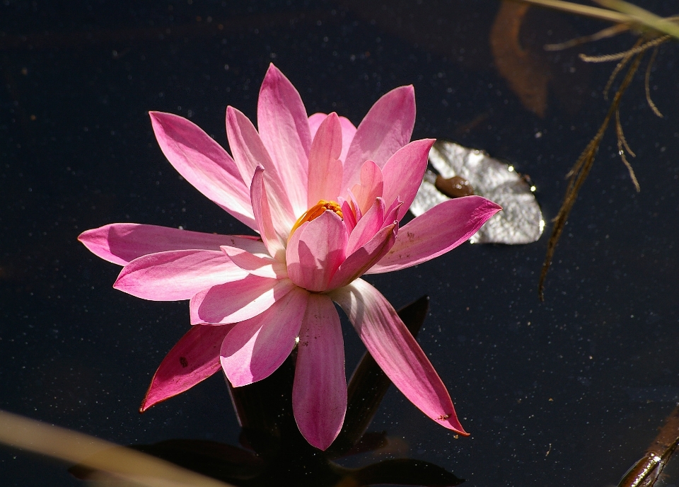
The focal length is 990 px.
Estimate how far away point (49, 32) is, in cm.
49.6
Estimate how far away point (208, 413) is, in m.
0.373
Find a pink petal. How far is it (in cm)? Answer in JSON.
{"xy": [144, 241], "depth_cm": 36.5}
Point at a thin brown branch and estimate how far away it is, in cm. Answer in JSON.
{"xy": [582, 175], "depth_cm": 38.6}
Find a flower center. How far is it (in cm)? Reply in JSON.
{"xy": [316, 213], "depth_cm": 37.3}
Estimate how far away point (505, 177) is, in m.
0.456
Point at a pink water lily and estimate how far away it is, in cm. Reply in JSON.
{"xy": [293, 252], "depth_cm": 35.0}
